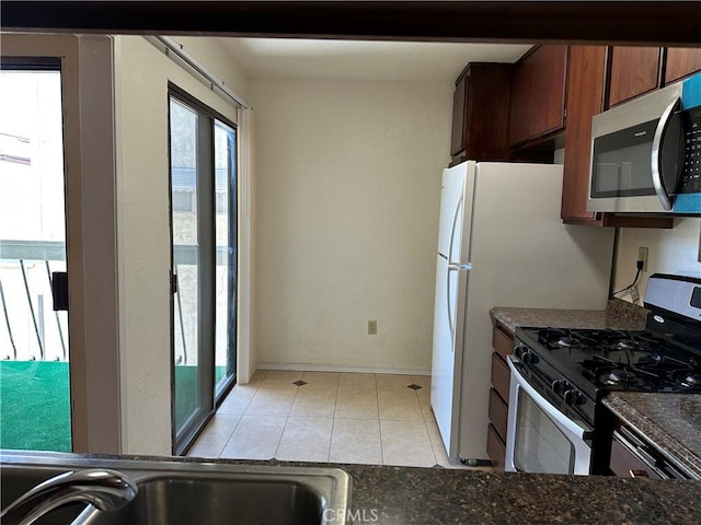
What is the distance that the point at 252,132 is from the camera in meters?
3.68

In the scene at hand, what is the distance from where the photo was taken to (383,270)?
13.2 ft

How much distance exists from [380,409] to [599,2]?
3.07 m

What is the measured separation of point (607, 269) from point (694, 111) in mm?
1240

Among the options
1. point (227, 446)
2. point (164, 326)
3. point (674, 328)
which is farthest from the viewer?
point (227, 446)

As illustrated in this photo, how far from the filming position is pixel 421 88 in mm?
3838

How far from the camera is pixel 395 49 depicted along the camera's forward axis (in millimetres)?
3092

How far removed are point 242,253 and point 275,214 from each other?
489mm

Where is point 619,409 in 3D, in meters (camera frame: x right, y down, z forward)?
(0.76, 0.42, 1.33)

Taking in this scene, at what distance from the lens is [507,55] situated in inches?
122

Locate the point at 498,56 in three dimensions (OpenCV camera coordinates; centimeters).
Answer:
(98, -136, 311)

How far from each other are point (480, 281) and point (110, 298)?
179 cm

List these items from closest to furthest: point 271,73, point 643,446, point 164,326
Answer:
point 643,446, point 164,326, point 271,73

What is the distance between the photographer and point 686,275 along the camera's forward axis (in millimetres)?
2020

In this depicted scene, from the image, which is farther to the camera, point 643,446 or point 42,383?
point 42,383

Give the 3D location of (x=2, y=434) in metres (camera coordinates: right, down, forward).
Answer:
(-1.98, 0.98, 2.68)

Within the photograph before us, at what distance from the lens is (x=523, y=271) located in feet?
8.31

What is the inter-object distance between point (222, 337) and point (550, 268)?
241 centimetres

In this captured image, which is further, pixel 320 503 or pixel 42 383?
pixel 42 383

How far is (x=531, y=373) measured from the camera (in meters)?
1.91

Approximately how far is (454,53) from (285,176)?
1.63 metres

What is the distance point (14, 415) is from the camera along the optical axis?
2855mm

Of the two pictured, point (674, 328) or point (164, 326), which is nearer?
point (674, 328)
